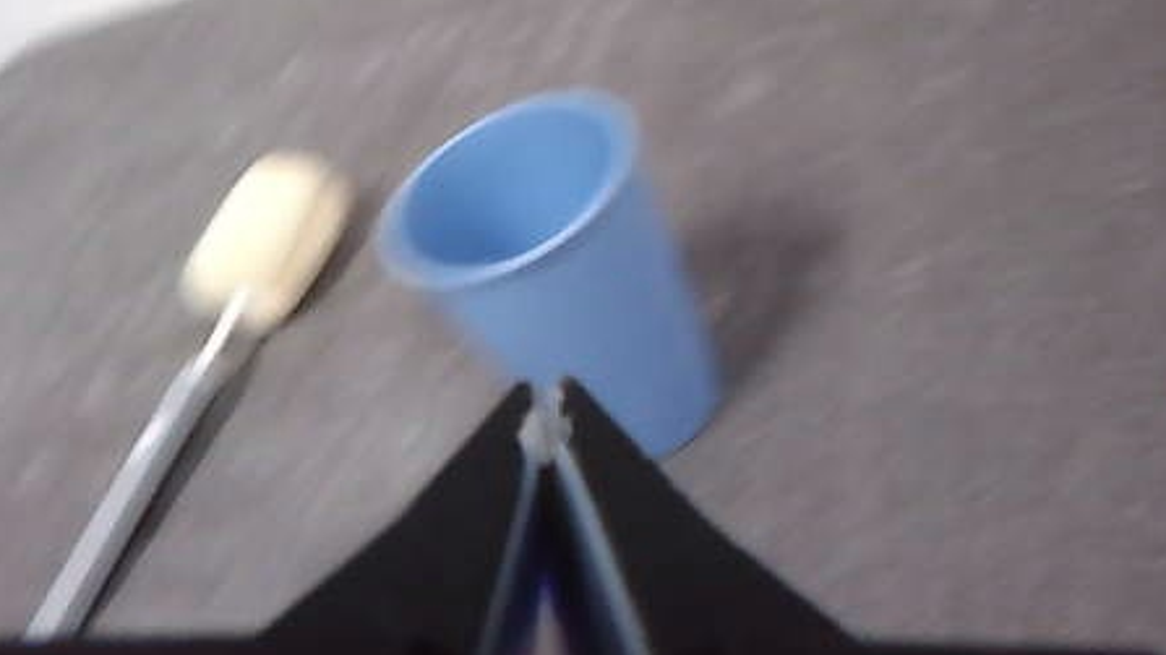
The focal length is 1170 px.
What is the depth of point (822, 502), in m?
0.347
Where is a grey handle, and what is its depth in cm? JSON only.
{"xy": [189, 397], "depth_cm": 50.4}
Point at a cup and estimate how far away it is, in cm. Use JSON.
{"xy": [559, 293], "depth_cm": 32.8}
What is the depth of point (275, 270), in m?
0.540
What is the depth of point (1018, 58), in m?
0.458
